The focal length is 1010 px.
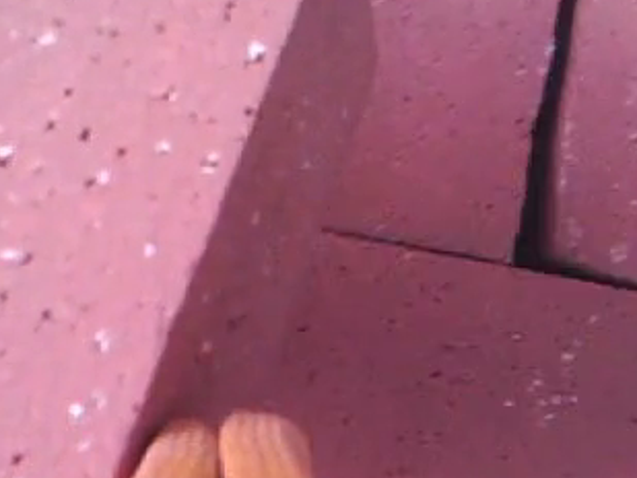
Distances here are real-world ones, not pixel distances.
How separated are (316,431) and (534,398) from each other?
0.06 metres

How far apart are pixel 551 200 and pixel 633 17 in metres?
0.06

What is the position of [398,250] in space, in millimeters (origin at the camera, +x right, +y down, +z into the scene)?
(22, 3, 285)

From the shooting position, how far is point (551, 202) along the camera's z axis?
0.940ft

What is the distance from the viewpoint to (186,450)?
103mm

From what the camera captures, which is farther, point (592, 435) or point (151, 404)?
point (592, 435)

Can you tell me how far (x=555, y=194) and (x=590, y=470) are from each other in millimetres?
75

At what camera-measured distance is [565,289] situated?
286 millimetres

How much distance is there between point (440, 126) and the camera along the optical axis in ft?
0.94

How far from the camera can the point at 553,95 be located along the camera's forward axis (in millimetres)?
287

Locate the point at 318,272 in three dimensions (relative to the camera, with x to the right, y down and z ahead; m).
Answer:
(0.000, 0.010, 0.285)

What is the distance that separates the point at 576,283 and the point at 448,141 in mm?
52

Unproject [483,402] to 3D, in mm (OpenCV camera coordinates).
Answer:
(45, 45, 285)

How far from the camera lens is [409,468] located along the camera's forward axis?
28.4cm

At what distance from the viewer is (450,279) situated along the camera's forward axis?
285 millimetres

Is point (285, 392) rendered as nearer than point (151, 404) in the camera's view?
No

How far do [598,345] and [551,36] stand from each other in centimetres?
8.6

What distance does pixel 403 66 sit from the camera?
0.29 meters

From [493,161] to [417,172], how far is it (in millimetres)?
21

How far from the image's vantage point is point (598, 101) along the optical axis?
11.31 inches

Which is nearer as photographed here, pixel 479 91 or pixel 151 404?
pixel 151 404
